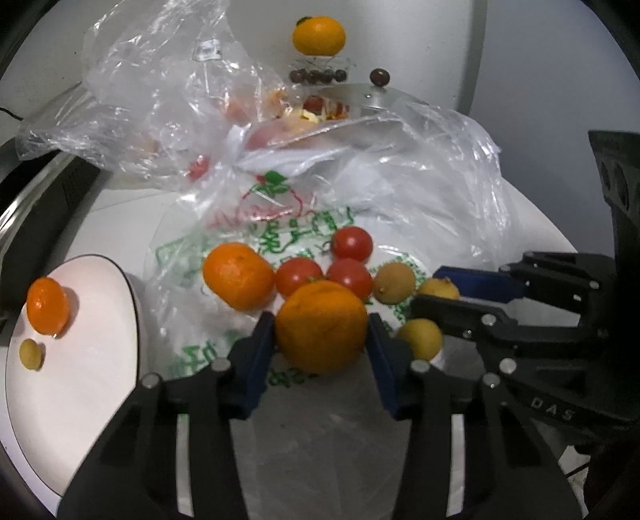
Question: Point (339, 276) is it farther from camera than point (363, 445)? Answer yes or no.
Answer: yes

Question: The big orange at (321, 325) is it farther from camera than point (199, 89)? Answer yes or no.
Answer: no

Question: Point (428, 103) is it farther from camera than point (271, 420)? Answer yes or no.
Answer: yes

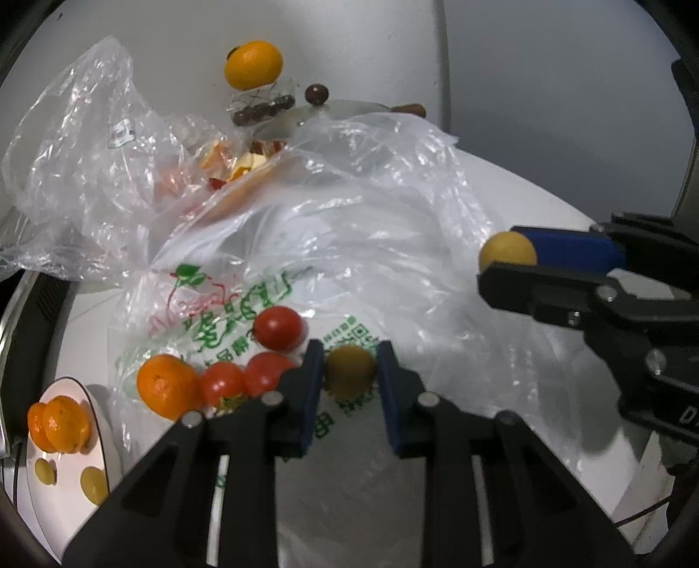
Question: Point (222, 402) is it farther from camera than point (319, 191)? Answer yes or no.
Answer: no

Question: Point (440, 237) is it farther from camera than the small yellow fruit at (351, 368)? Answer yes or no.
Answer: yes

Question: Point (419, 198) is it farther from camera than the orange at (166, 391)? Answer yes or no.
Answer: yes

